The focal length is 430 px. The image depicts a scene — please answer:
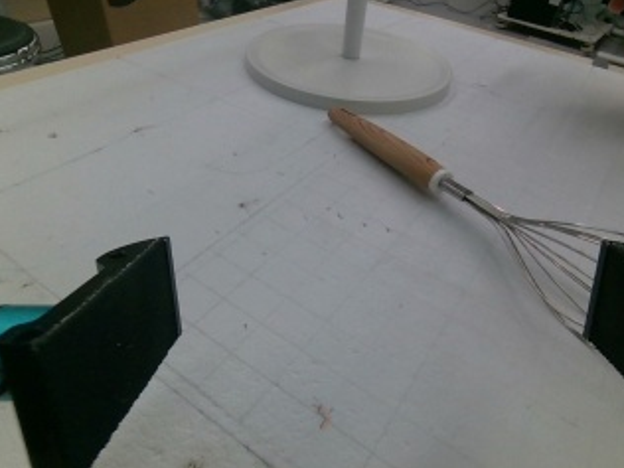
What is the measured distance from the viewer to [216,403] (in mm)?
169

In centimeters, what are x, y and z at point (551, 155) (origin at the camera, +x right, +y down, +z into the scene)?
(19.7, -6.5, 33.8)

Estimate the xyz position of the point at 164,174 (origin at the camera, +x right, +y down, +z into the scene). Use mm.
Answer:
(-94, -38, 281)

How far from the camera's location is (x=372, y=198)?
27.6cm

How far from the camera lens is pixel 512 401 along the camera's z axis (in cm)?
17.5

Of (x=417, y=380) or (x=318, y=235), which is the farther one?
(x=318, y=235)

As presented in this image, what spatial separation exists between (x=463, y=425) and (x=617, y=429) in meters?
0.066

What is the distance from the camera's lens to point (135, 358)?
79 millimetres

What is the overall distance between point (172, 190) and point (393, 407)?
18.2 centimetres

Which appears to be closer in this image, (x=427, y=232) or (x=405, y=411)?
(x=405, y=411)

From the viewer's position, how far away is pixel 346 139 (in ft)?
1.092

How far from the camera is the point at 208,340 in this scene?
190mm

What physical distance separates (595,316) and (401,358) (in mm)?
109

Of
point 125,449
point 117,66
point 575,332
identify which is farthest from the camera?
point 117,66

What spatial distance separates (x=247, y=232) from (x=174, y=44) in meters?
0.310

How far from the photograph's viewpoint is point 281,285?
0.711 feet

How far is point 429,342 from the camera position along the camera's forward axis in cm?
19.6

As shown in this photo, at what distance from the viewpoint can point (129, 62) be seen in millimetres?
413

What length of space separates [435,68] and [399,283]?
303mm

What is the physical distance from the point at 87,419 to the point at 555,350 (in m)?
0.199

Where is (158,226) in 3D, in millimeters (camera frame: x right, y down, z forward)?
(-85, -4, 244)

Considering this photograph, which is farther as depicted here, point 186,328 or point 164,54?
point 164,54

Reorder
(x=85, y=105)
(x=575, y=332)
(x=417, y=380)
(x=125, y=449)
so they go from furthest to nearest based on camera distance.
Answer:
(x=85, y=105) → (x=575, y=332) → (x=417, y=380) → (x=125, y=449)
